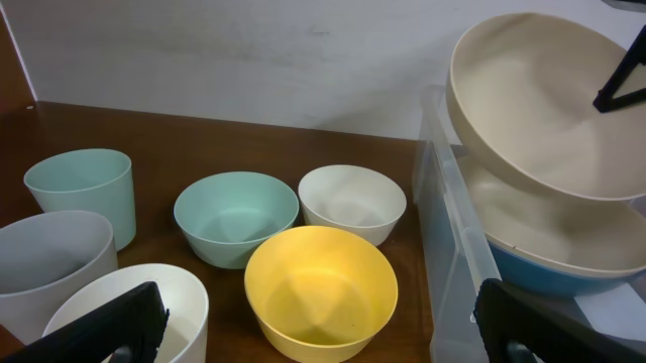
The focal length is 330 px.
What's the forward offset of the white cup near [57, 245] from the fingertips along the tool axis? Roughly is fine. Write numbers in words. Twelve centimetres.
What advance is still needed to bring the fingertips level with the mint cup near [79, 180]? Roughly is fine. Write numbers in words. Twenty-one centimetres.
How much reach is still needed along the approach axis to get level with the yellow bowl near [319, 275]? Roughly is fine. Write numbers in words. Seventeen centimetres.
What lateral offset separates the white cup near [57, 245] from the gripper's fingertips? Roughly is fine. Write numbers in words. Left: twenty centimetres.
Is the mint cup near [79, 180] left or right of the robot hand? Left.
